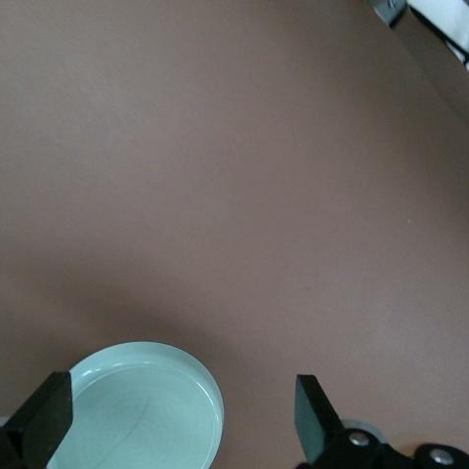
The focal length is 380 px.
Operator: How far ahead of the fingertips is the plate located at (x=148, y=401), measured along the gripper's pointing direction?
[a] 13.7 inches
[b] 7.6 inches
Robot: [b] 7.6 inches
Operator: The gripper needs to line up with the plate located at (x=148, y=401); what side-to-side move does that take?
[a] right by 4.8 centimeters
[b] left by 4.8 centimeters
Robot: [b] left by 4.8 centimeters
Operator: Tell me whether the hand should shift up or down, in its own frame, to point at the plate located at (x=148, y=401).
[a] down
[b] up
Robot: [a] down
